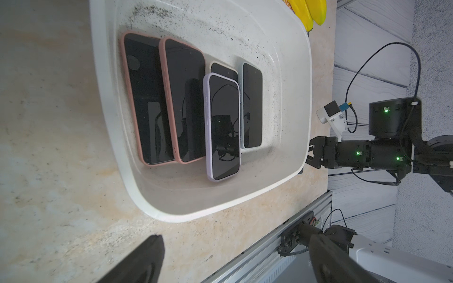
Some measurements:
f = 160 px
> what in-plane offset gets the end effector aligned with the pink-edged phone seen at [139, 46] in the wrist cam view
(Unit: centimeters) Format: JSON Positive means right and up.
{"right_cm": -10.0, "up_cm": 10.2}
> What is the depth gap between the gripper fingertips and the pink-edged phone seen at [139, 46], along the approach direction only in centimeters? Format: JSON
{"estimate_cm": 13.9}
